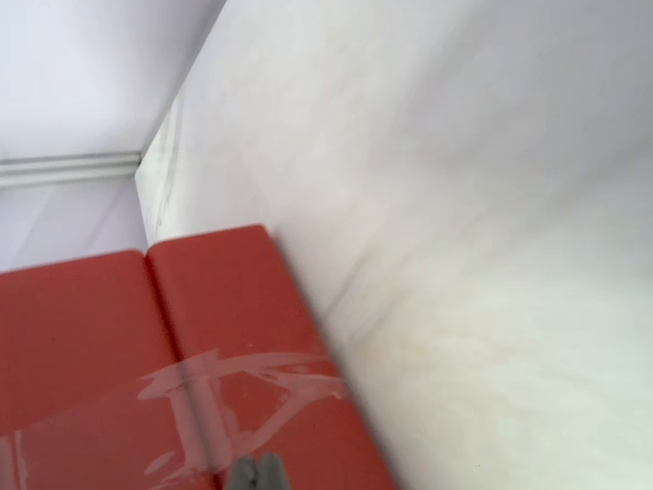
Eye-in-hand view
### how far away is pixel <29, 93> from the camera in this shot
Roughly 32.4 cm

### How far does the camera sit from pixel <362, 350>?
Roughly 18.2 cm

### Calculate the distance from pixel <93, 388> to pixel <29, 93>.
Roughly 33.8 cm

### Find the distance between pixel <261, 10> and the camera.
Roughly 20.2 cm

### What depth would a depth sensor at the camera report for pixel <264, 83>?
Roughly 21.1 cm

